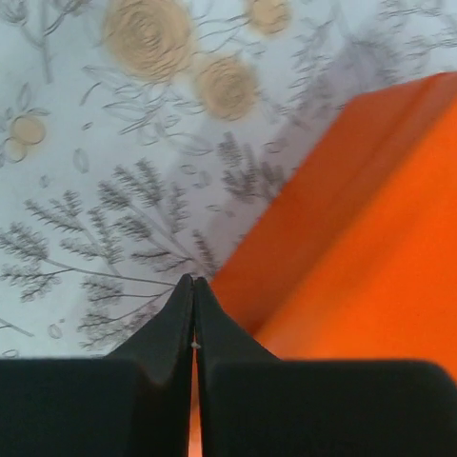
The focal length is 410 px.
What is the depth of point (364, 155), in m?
0.16
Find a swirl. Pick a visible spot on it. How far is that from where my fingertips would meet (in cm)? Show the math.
Where the fingertips would meet: pixel (196, 284), depth ~ 14.9 cm
Swirl: pixel (148, 24), depth ~ 17.2 cm
Ahead = object depth - fingertip depth = 17.2 - 14.9 = 2.3 cm
Right of the fingertips ~ -2.1 cm
Down from the fingertips ~ -10.7 cm
Distance = sqrt(ahead**2 + right**2 + down**2) = sqrt(2.3**2 + (-2.1)**2 + (-10.7)**2) = 11.1 cm
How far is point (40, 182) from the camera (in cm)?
17.1
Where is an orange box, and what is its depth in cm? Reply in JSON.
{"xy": [420, 252], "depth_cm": 14.0}
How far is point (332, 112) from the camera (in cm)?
19.9
